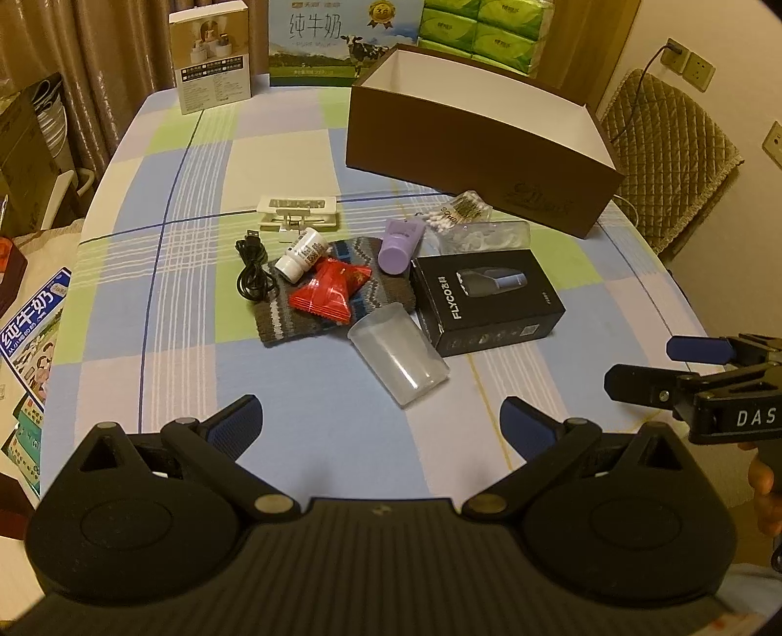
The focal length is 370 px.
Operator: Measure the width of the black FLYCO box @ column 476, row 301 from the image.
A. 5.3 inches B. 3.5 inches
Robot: B.
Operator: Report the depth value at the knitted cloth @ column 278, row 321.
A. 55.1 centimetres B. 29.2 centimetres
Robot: B.
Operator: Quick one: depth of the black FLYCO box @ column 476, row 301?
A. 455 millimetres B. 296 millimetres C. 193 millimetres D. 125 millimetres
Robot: B.
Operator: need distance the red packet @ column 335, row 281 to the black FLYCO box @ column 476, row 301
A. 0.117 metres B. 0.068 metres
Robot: A.
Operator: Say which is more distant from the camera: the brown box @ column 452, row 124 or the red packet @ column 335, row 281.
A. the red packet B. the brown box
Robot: B.
